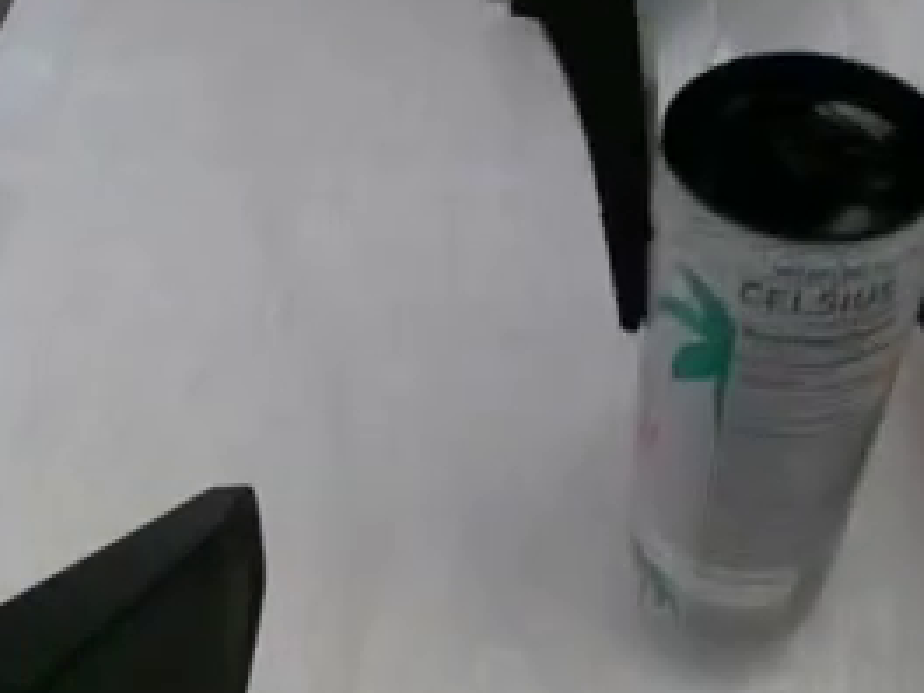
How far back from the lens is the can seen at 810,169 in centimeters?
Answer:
21.2
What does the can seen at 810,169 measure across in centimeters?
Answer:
5.0
